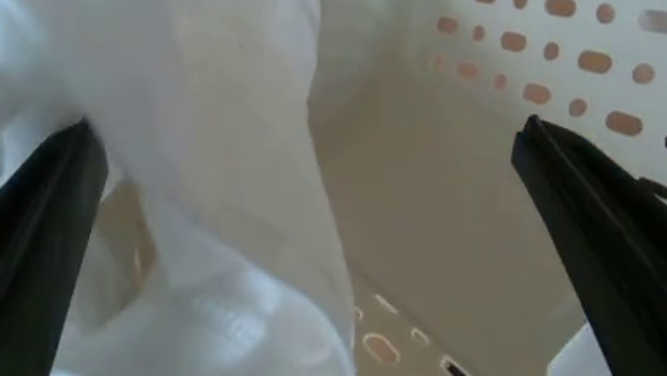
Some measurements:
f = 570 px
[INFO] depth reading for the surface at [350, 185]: 46.2 centimeters
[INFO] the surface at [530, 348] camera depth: 34.8 centimeters
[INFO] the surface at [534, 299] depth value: 37.4 centimeters
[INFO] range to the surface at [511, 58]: 47.9 centimeters
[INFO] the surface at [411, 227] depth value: 42.3 centimeters
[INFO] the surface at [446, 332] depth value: 35.2 centimeters
